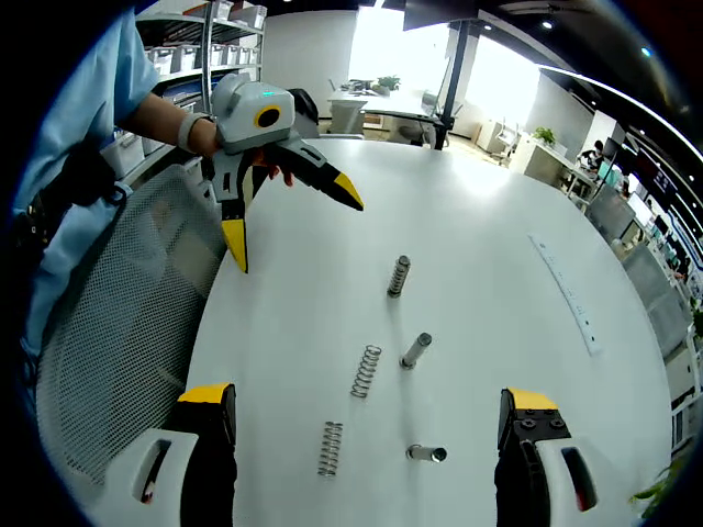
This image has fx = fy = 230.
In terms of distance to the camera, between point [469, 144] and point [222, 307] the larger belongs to point [469, 144].
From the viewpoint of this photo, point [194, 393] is 63 mm away.
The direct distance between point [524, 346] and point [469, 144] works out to 4793 mm.
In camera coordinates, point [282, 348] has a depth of 222 mm.
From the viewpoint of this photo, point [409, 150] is 637 mm away.
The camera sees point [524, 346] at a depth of 246 mm.
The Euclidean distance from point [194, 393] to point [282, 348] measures 163 mm.
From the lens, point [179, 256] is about 246 mm away.
